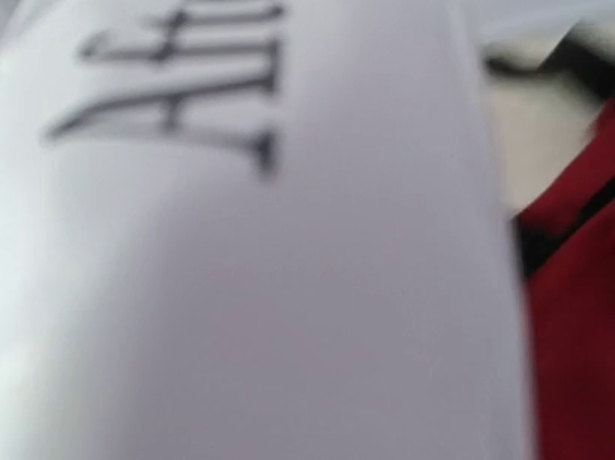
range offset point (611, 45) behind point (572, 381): 19.3 centimeters.
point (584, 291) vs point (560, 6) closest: Point (584, 291).
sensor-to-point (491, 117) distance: 57.1 centimeters.
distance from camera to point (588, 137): 49.4 centimeters.
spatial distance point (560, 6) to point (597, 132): 17.7 centimeters.
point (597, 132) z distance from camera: 47.8 centimeters.
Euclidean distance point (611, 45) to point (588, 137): 9.2 centimeters.
